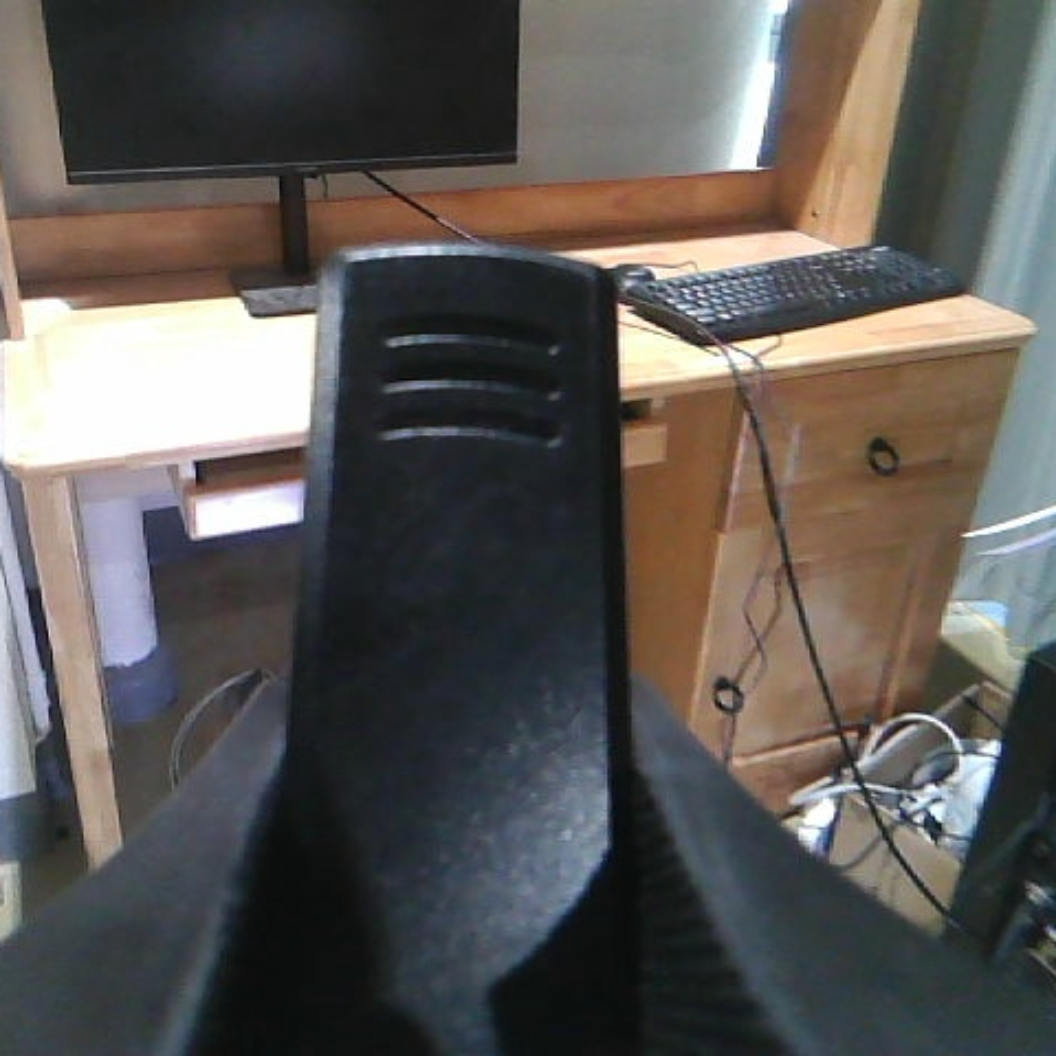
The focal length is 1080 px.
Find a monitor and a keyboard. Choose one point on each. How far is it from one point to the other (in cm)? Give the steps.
Monitor: pixel (177, 89), depth ≈ 116.8 cm
Keyboard: pixel (841, 284), depth ≈ 135.3 cm
Gap in the image plane ≈ 79.8 cm
Depth gap = 135.3 - 116.8 = 18.5 cm
Distance = √(gap in the image plane² + depth gap²) = √(79.8² + 18.5²) = 81.9 cm
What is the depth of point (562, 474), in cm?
11.0
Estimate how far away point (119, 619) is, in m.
1.653
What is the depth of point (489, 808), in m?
0.087
